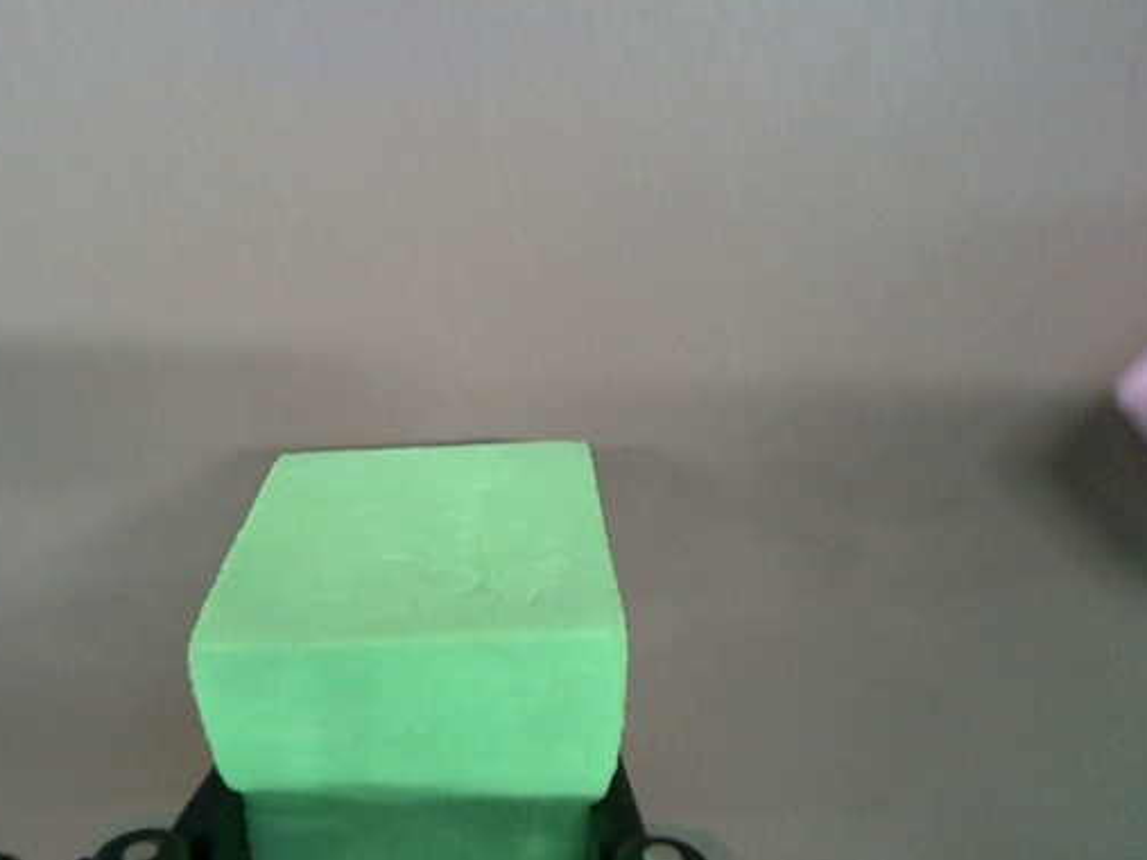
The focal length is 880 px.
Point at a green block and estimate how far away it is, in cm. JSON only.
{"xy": [410, 655], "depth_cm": 11.2}
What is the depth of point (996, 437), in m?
0.190
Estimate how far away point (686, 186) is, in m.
0.172
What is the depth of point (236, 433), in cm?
18.6
